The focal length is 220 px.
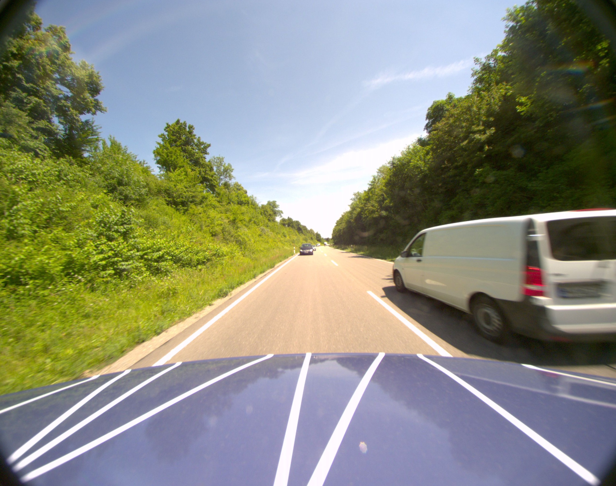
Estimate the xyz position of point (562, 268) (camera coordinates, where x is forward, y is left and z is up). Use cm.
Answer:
(222, -259, -24)

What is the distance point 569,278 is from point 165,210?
23.7 metres

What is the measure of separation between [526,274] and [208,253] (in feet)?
51.3

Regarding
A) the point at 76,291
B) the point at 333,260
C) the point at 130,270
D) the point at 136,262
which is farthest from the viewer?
the point at 333,260

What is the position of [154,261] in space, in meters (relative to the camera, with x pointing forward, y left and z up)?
(10.76, 7.68, -0.82)

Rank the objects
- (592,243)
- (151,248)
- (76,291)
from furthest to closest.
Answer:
(151,248) > (76,291) > (592,243)

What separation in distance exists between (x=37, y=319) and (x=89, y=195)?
1161 centimetres

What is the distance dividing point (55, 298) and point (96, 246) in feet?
8.82

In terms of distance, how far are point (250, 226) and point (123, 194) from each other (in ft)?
97.0

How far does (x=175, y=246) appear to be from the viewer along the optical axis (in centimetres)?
1390

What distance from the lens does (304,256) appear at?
27.1m

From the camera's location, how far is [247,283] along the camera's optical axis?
31.9ft

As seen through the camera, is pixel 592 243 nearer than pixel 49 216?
Yes

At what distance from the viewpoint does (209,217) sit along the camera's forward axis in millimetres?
25049

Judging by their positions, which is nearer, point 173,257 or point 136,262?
point 136,262

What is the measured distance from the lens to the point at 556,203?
385 inches

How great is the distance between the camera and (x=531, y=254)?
8.43 feet

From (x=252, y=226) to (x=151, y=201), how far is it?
25.3 m

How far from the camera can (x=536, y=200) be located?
34.4 ft

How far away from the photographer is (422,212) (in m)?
20.0

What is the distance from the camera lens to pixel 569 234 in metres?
2.22

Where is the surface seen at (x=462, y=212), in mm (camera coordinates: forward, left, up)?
(15273, -10823, 2349)
